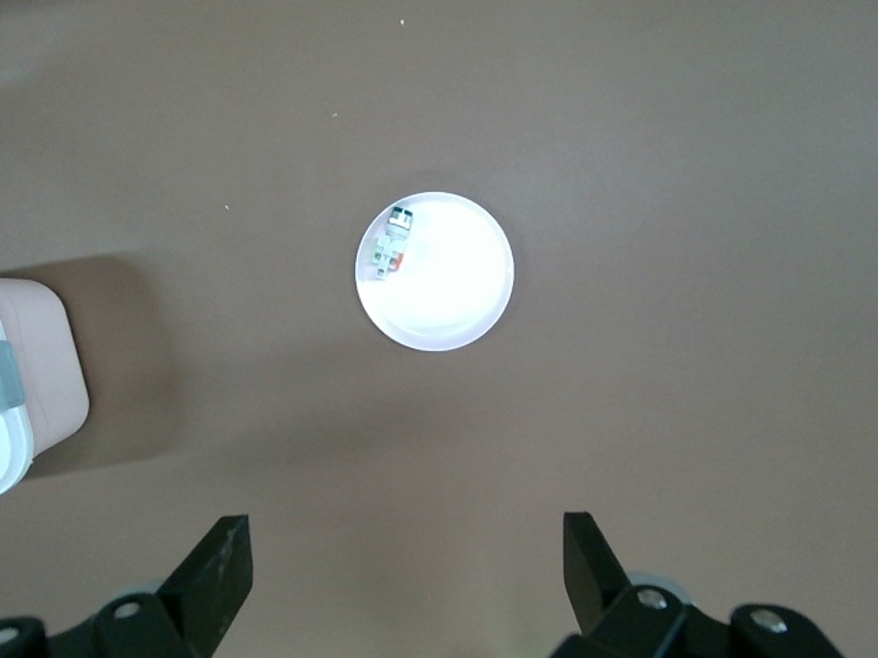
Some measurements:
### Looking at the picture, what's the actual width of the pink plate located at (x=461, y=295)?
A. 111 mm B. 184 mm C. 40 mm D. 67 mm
B

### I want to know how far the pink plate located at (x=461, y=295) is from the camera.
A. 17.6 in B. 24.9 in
B

